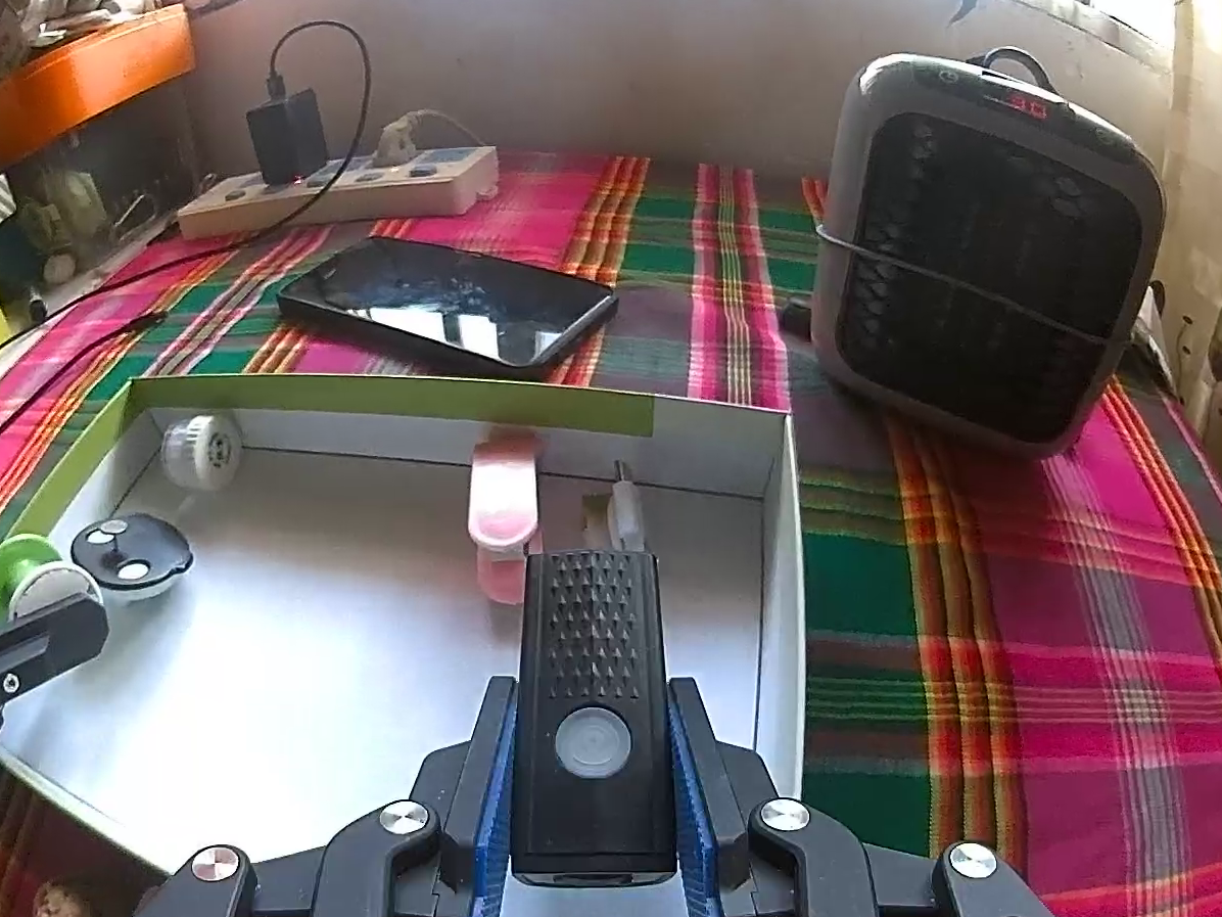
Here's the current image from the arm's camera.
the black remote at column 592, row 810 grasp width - 1.0 in
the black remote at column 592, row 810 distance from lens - 3.8 in
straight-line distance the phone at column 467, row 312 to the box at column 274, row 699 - 6.9 in
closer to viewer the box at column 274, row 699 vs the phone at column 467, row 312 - the box
